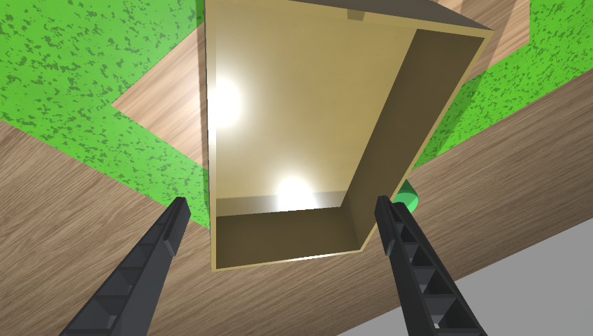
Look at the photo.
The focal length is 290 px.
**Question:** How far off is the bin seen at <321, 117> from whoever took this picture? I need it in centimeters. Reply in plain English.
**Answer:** From where the picture was taken, the bin seen at <321, 117> is about 32.0 centimeters away.

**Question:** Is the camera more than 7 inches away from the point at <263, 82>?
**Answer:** yep

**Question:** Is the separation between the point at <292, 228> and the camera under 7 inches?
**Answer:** nope

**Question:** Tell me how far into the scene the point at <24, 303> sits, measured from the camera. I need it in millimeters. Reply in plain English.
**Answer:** The distance from the camera to the point at <24, 303> is 1958 millimeters.

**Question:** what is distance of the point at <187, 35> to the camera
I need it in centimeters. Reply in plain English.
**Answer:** The range from the camera to the point at <187, 35> is 23.4 centimeters.

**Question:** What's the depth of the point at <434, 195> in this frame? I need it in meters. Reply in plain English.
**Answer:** The estimated depth of the point at <434, 195> from the camera is 2.314 meters.

